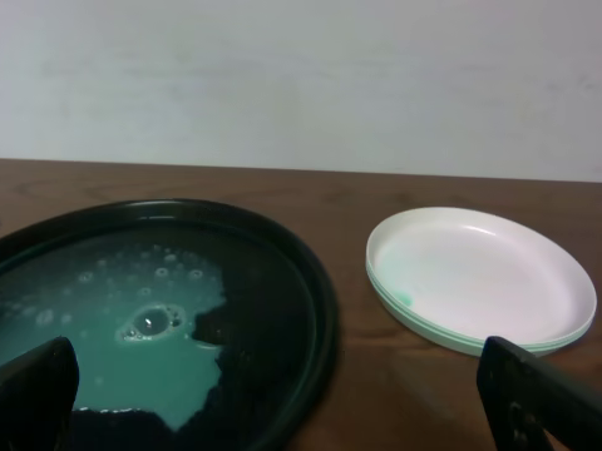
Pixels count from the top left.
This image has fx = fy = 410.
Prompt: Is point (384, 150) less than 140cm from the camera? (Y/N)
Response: Y.

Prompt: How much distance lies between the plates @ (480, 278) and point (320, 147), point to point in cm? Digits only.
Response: 30.1

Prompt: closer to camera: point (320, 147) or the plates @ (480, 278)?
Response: plates @ (480, 278)

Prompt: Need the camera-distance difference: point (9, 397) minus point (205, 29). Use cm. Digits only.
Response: -45.9

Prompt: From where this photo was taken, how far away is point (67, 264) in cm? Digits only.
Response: 39.7

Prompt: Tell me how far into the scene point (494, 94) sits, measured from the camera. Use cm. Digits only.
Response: 55.5

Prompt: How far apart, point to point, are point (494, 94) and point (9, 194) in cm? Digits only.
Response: 67.5

